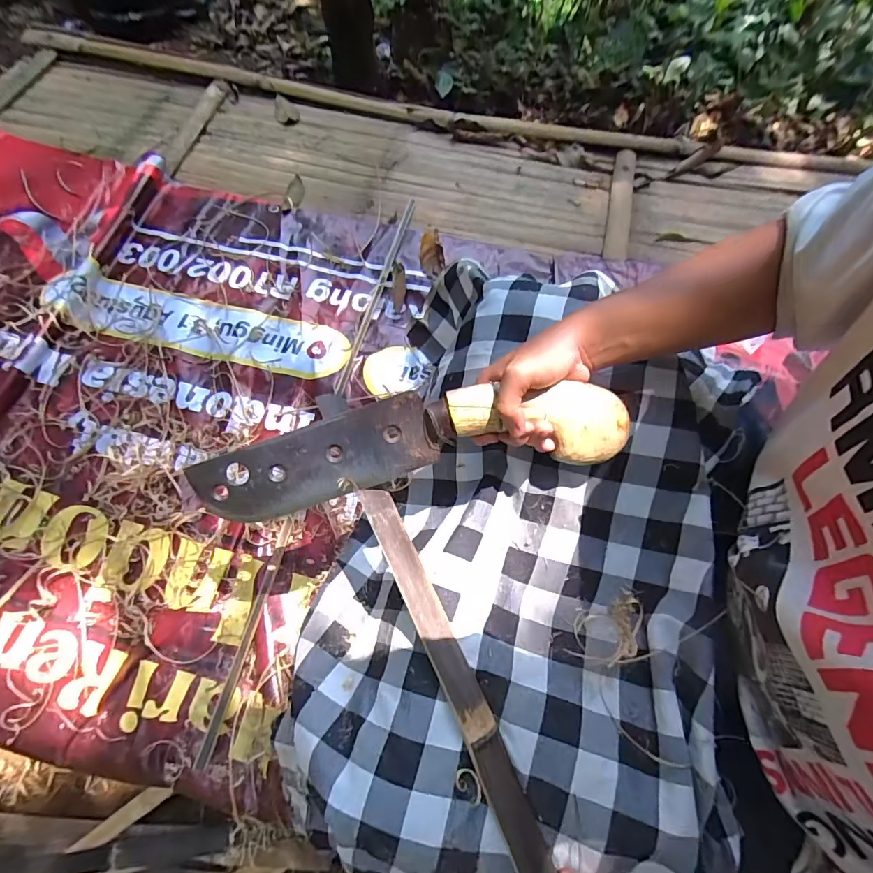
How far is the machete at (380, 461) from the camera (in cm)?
39.4
